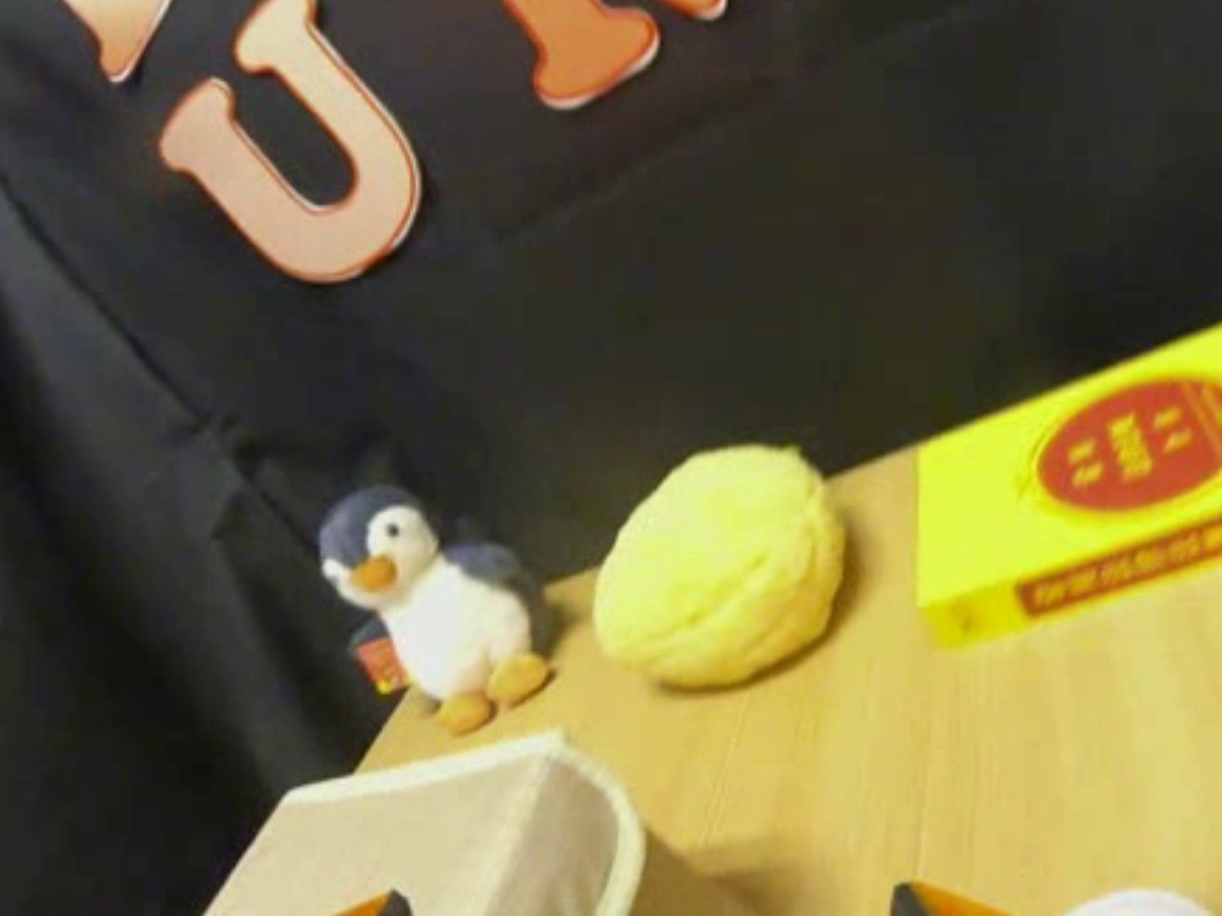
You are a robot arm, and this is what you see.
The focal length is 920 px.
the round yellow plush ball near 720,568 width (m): 0.165
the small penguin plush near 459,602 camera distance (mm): 696
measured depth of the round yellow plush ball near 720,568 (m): 0.524
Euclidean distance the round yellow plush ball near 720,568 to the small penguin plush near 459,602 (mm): 257
